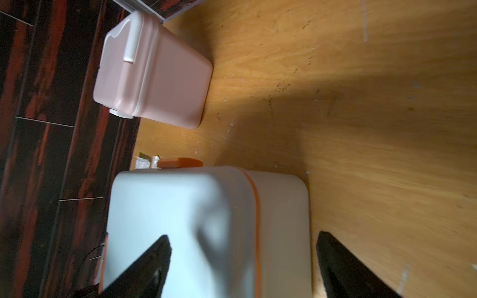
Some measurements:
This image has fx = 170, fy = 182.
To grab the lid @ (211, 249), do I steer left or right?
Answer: Left.
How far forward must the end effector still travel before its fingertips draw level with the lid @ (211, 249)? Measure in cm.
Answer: Around 0.9 centimeters.
